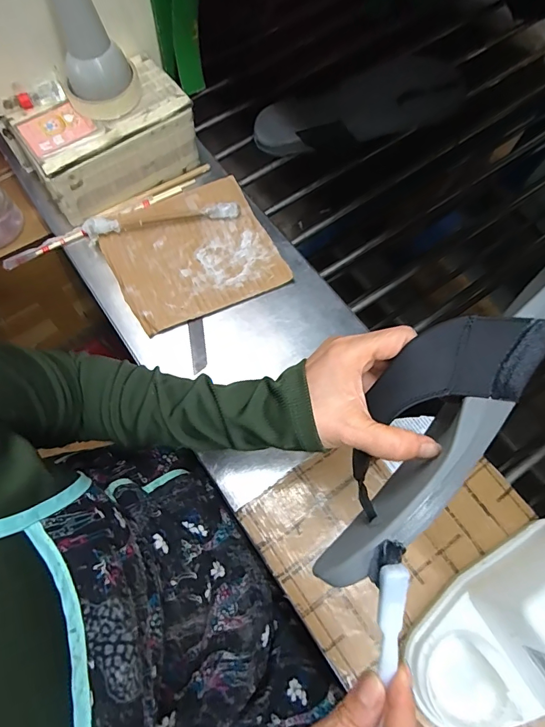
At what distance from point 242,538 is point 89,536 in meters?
0.254

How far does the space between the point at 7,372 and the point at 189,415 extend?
0.124 metres

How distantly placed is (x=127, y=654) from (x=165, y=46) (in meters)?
0.699

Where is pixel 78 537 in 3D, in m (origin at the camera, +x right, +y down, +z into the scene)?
(-0.106, 0.094, 0.218)

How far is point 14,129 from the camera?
1.487 feet

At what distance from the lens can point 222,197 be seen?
20.37 inches

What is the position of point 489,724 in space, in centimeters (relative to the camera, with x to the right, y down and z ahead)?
(16.3, 27.4, 33.5)

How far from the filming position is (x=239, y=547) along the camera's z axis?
0.437 metres

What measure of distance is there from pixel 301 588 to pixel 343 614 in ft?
0.136

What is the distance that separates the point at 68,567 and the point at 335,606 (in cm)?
26.2

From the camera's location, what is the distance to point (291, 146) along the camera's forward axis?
611 millimetres

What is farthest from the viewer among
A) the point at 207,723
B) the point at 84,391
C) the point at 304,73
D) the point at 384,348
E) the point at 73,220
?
the point at 304,73

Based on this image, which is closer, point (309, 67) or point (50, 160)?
point (50, 160)

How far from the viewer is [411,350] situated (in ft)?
0.883

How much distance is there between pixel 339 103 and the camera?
580 mm

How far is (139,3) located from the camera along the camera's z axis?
52.1cm

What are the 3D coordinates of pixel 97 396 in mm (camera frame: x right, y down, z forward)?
(-147, 27, 334)

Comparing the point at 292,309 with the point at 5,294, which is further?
the point at 5,294

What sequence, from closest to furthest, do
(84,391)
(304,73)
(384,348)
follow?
(384,348) < (84,391) < (304,73)

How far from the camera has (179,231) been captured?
0.509 metres

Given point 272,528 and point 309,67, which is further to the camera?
point 309,67

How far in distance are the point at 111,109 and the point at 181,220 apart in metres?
0.141

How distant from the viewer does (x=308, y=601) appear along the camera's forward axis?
1.249ft
